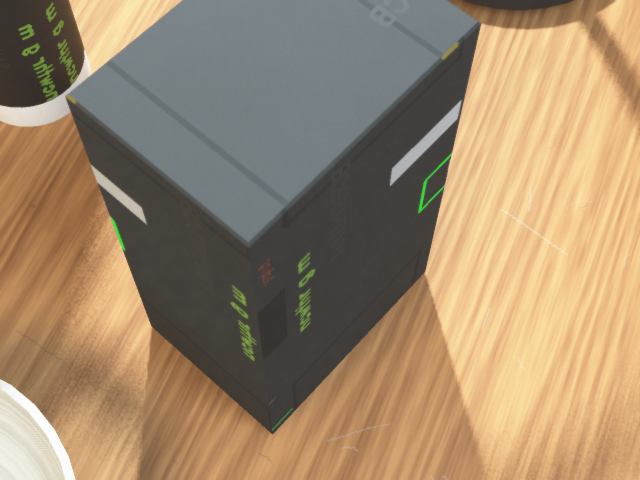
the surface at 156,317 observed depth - 393 mm
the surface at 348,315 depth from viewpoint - 370 mm
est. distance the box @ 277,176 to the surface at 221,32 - 48 mm
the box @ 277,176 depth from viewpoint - 259 mm
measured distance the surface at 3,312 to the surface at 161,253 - 131 mm
